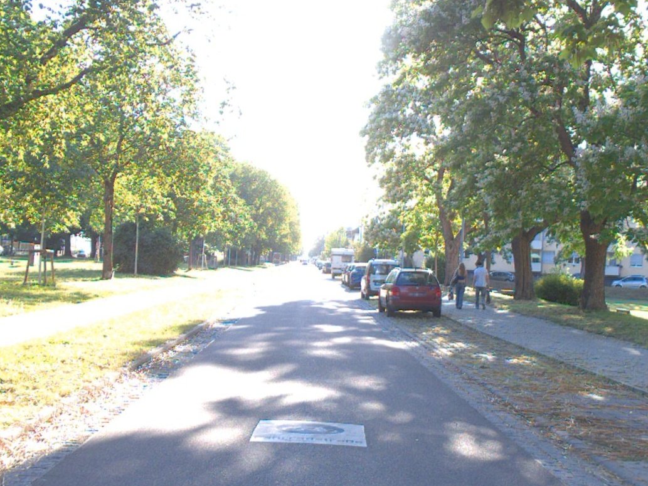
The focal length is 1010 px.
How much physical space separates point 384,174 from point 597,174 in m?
38.3

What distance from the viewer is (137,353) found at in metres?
15.0

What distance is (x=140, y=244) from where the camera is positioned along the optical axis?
58.4 meters

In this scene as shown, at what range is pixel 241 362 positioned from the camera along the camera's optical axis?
15305 millimetres

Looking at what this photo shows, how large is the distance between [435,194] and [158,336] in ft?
140

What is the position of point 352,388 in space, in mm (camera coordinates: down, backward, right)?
(1722, -12582, 352)

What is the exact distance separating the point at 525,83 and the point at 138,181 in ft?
70.7

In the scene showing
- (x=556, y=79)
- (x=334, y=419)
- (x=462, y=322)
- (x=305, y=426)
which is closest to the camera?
(x=305, y=426)

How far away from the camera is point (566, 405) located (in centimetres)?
1184

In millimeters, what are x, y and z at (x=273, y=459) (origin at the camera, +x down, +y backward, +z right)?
(1546, -7578, -380)

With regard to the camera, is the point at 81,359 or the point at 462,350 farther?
the point at 462,350

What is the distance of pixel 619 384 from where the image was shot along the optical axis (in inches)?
557

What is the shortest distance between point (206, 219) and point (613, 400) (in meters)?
51.8

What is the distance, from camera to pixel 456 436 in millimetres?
9306

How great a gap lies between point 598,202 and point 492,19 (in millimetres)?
9567

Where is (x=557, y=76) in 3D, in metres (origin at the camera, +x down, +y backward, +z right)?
(-4.26, -27.23, 6.28)

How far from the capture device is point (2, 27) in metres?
20.9

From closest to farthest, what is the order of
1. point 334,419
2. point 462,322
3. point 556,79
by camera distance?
point 334,419 → point 556,79 → point 462,322

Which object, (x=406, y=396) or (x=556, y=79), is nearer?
(x=406, y=396)

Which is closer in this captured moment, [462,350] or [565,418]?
[565,418]

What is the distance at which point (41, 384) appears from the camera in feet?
35.8

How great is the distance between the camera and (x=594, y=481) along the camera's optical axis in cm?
765

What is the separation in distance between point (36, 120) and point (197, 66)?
5258 mm
